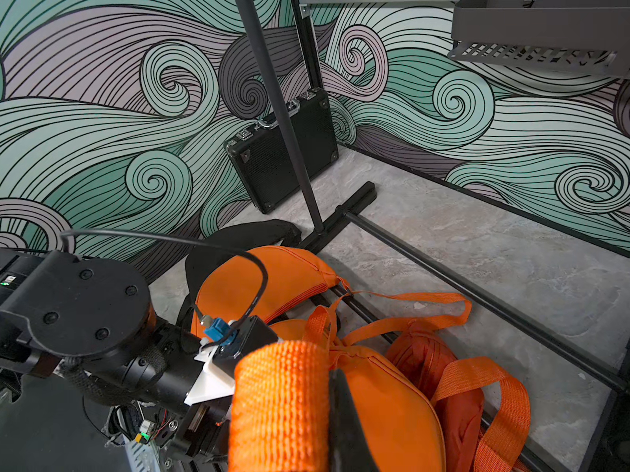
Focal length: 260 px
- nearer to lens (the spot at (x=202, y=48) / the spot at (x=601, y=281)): The spot at (x=601, y=281)
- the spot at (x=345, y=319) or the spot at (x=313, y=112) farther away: The spot at (x=313, y=112)
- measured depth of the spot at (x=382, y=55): 64.0 centimetres
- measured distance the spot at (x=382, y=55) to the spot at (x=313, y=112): 21.1 centimetres
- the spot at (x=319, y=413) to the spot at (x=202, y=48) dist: 76.0 centimetres
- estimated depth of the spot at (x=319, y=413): 6.7 centimetres
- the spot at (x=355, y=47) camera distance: 68.0 centimetres
